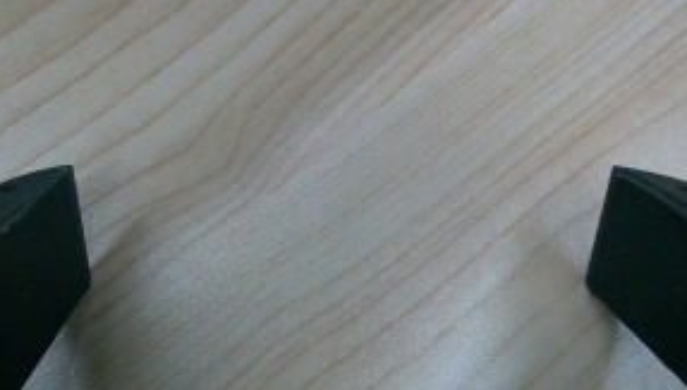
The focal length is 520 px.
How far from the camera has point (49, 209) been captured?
0.074m

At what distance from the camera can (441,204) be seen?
0.385ft

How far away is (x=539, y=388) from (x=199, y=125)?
0.296ft

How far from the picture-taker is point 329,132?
121mm

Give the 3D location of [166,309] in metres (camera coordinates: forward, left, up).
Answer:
(0.103, 0.036, -0.023)

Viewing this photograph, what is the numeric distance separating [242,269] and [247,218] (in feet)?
0.036

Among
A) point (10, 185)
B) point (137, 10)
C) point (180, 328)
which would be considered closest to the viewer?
point (10, 185)

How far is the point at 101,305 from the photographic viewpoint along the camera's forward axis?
0.101m

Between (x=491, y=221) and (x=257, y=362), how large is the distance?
0.058 m

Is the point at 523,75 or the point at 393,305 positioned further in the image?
the point at 523,75

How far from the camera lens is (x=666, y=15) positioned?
0.144 meters

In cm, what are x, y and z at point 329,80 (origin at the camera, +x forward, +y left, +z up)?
(12.6, 0.4, 2.8)

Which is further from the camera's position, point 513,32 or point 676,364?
point 513,32

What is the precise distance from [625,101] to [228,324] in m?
0.107

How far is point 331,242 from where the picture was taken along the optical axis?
0.111 m

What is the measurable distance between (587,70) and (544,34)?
0.55 inches

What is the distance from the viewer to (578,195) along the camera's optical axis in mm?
121

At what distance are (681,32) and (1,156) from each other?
17.1 cm

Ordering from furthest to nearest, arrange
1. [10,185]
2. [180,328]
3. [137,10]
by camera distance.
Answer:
1. [137,10]
2. [180,328]
3. [10,185]

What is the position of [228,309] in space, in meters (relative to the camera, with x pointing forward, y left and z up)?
(0.104, 0.023, -0.023)

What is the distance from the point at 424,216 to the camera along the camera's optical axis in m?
0.116

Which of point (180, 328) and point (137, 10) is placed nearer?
point (180, 328)

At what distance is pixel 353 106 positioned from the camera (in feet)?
0.408
